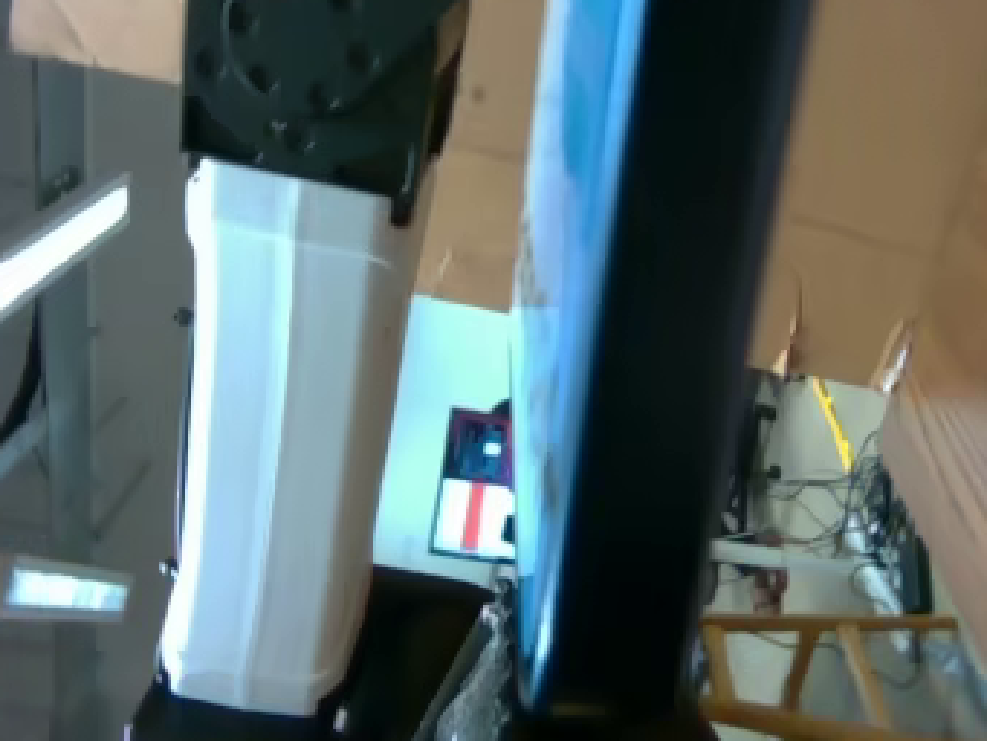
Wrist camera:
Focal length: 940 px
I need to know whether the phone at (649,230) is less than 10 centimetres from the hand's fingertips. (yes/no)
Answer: yes
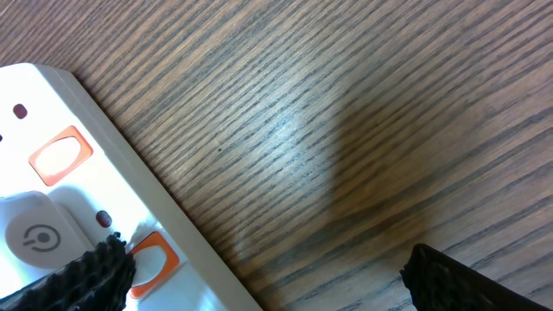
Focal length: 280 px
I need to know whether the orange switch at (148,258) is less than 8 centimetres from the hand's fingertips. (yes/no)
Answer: yes
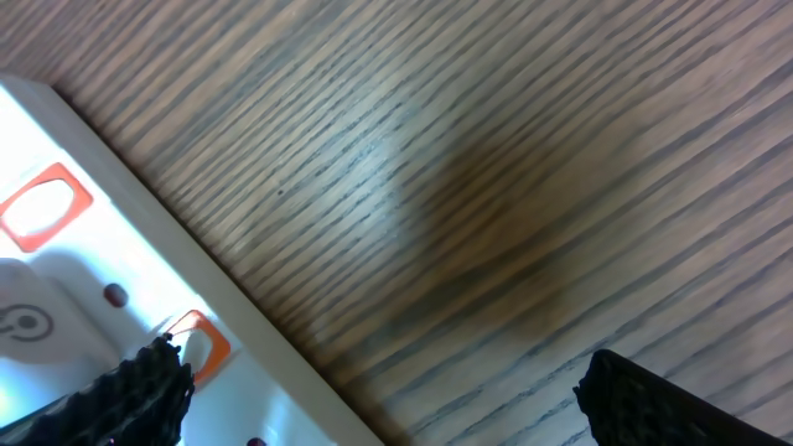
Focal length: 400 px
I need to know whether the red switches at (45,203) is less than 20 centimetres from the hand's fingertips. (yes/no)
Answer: yes
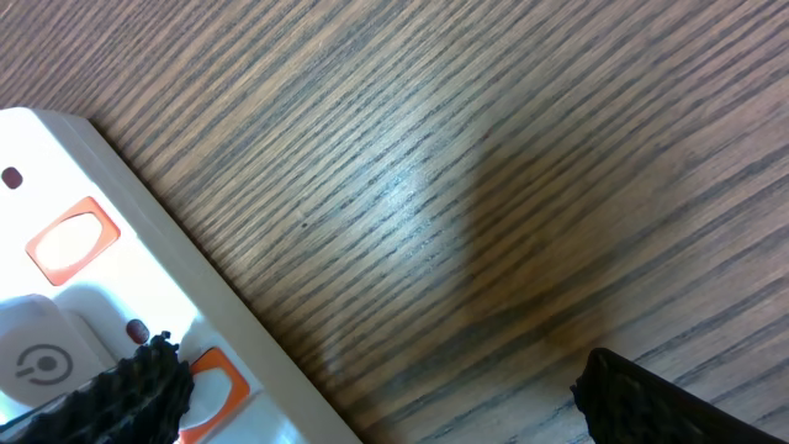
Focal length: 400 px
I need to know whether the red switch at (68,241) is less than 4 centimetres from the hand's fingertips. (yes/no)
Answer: no
